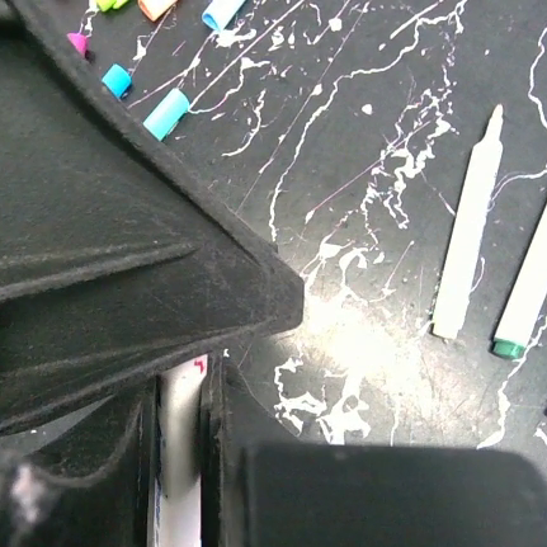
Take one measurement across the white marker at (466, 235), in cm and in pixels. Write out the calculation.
Actual size ≈ 11.3 cm
Endpoints: (444, 336), (497, 105)
Apparent size = sqrt((497 - 444)^2 + (336 - 105)^2) = 237 px
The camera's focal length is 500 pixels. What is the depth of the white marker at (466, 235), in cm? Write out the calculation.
Depth = focal length * actual size / apparent size = 500 * 11.3 / 237 = 23.8 cm
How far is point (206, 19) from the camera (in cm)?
25.8
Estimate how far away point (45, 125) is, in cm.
7.9
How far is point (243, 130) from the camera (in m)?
0.254
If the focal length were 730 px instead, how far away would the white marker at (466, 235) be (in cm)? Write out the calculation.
Depth = focal length * actual size / apparent size = 730 * 11.3 / 237 = 34.8 cm
